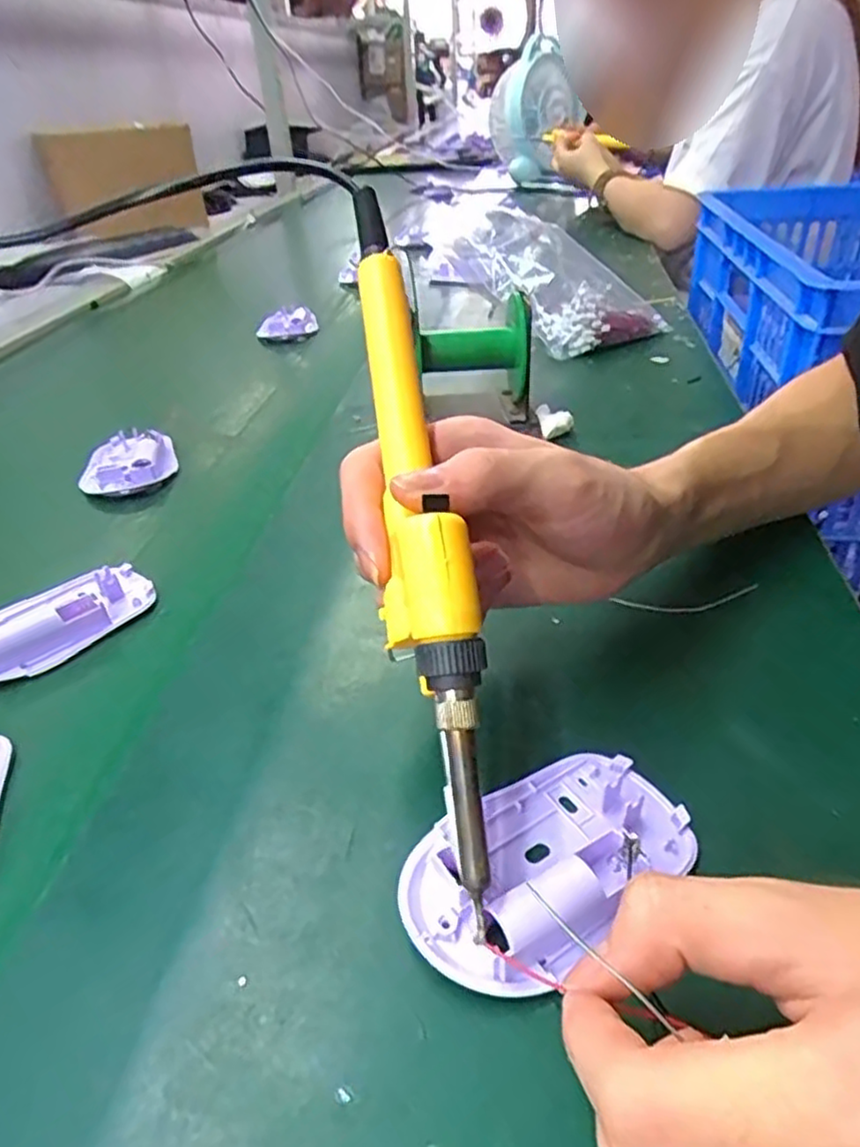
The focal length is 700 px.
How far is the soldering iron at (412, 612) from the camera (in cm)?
21.8
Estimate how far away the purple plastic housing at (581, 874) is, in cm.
22.1
